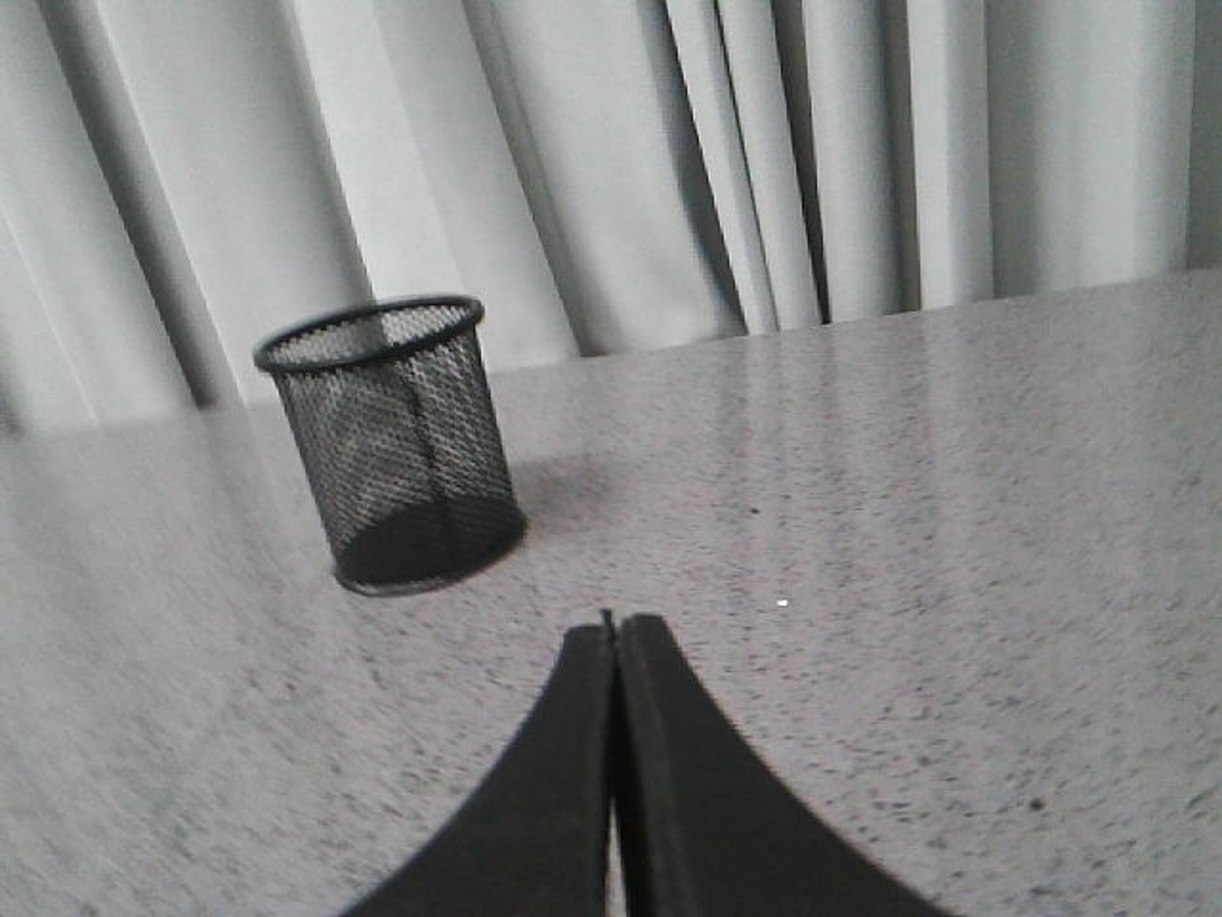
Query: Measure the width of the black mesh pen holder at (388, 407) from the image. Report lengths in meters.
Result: roughly 0.073 meters
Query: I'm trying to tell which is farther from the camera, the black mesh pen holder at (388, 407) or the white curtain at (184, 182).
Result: the white curtain
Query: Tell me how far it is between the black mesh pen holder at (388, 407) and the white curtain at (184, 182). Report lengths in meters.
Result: roughly 0.378 meters
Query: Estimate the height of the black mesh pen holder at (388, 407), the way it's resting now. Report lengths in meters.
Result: roughly 0.096 meters
